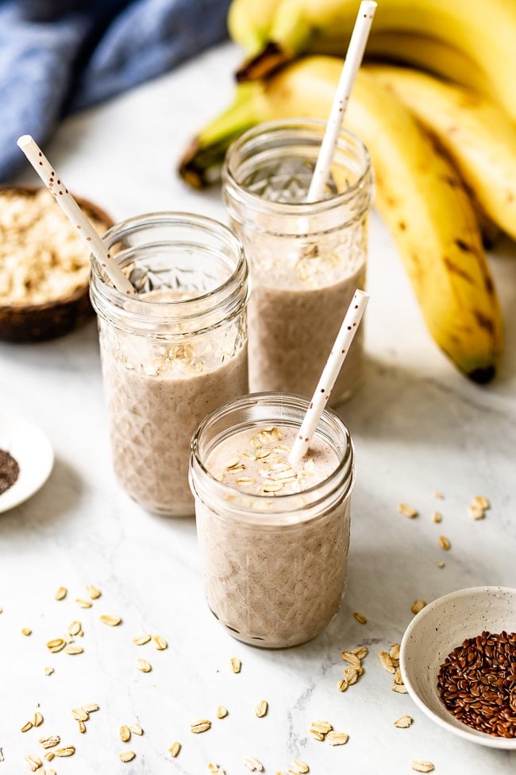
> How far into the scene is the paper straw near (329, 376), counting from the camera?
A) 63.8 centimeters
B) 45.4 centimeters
A)
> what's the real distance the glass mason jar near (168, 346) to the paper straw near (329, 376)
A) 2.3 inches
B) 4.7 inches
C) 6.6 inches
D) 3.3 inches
D)
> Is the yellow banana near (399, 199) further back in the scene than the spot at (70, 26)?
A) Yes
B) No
B)
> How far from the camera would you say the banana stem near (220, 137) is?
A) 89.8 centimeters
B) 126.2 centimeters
A)
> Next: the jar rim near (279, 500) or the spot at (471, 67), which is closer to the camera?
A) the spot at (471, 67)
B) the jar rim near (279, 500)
B)
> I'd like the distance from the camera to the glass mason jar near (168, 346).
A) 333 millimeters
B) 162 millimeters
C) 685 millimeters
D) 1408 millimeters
C)
